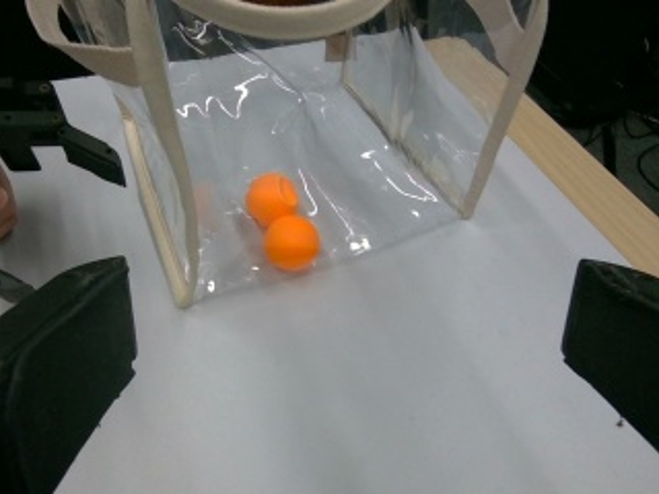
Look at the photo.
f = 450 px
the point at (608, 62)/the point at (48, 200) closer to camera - the point at (48, 200)
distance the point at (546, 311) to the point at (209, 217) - 26.6 centimetres
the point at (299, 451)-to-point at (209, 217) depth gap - 8.9 centimetres
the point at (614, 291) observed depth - 7.8 centimetres
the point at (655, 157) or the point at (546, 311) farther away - the point at (655, 157)
